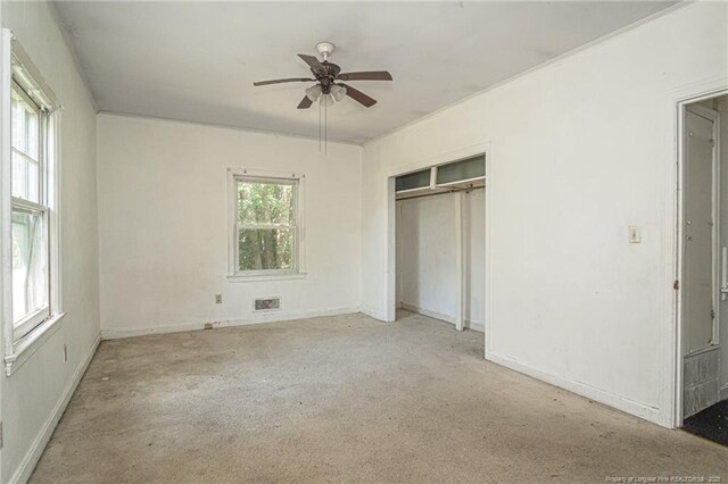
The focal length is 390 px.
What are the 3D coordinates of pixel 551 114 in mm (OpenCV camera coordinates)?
(1518, -1038, 3201)

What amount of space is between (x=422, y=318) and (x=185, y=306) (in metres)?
3.18

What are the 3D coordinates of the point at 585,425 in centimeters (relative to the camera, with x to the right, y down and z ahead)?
(140, 116, 250)

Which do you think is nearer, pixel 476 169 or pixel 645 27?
pixel 645 27

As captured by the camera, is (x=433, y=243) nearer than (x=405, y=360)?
No

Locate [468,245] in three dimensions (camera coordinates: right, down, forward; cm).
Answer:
(135, 5, 511)

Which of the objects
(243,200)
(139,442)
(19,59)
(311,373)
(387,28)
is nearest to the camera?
(19,59)

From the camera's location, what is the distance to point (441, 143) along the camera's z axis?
14.5 feet

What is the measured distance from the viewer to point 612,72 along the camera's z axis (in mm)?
2773

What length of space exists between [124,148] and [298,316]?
3051mm

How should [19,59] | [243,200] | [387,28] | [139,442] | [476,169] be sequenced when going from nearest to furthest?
[19,59]
[139,442]
[387,28]
[476,169]
[243,200]

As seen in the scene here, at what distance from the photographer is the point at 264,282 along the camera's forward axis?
5.43 meters

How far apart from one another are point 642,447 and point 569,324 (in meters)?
0.98

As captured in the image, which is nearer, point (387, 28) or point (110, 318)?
point (387, 28)

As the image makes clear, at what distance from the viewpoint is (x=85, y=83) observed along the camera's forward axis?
366 cm

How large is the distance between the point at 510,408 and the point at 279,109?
12.2 ft

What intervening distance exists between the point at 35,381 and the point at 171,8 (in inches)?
91.6

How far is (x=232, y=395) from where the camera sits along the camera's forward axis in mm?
2971

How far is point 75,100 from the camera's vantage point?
128 inches

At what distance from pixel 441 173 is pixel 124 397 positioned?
149 inches

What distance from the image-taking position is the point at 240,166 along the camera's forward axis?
527 centimetres

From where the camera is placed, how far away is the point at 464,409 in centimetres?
273

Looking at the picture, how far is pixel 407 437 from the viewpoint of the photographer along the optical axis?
2.34 meters
